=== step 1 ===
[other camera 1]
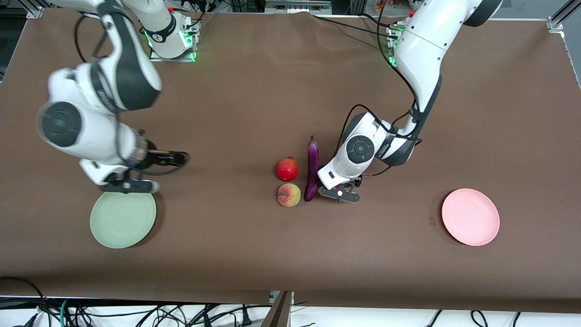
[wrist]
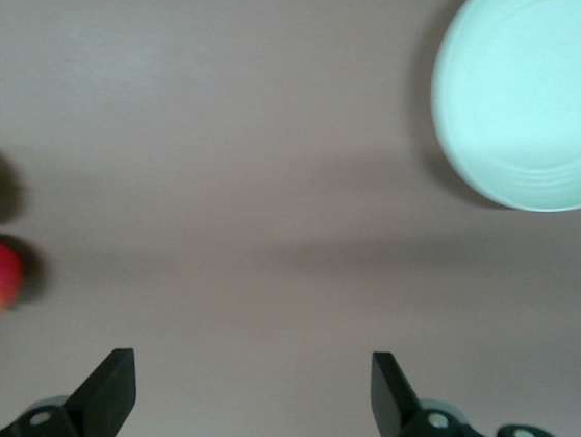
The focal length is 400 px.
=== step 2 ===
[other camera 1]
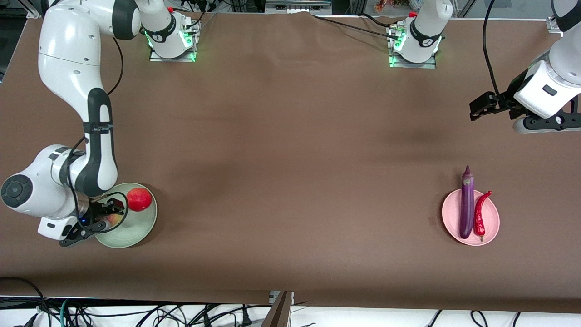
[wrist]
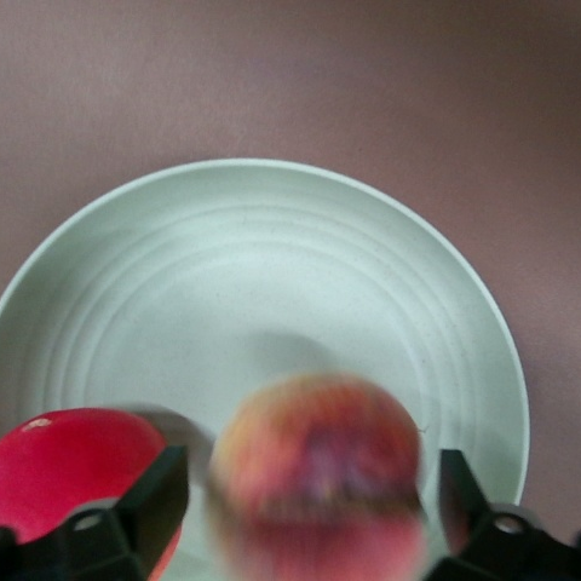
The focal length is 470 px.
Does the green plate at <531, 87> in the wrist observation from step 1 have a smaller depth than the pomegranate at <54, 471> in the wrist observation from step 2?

nope

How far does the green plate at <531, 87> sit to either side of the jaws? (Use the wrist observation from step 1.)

237mm right

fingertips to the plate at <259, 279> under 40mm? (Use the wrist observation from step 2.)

nope

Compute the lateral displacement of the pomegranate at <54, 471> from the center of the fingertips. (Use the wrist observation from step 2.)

83mm left

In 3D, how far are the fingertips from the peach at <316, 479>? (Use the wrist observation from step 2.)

34mm

